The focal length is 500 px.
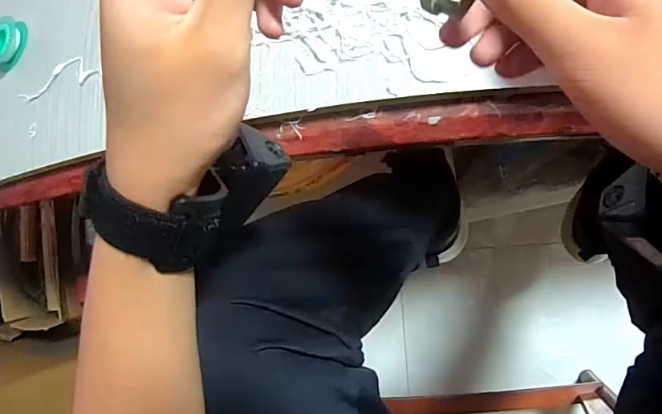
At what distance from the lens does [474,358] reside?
0.911 meters

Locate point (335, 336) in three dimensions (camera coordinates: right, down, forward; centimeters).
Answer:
(0.2, 8.4, 31.5)

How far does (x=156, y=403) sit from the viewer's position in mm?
196

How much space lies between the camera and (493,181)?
667 millimetres

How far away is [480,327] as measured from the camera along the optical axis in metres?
0.911

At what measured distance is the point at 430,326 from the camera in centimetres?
93.1

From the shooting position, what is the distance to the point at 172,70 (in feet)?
0.506

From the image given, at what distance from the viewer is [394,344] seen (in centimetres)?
92.1

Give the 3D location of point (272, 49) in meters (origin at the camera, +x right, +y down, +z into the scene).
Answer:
(-0.046, -0.117, 0.356)

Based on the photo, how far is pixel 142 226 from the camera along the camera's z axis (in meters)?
0.184

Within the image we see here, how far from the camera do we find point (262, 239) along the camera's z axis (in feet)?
1.075
